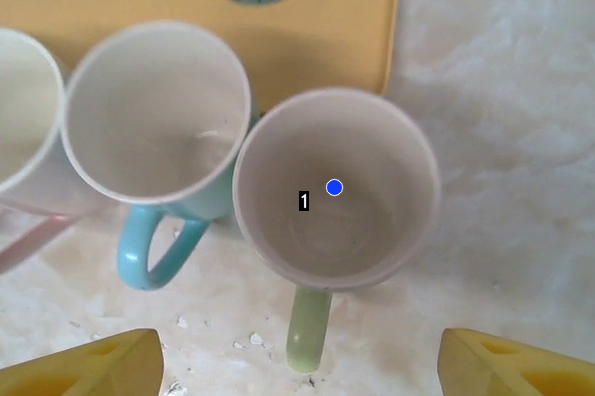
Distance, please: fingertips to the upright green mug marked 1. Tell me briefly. Around 169 millimetres, I'd say.
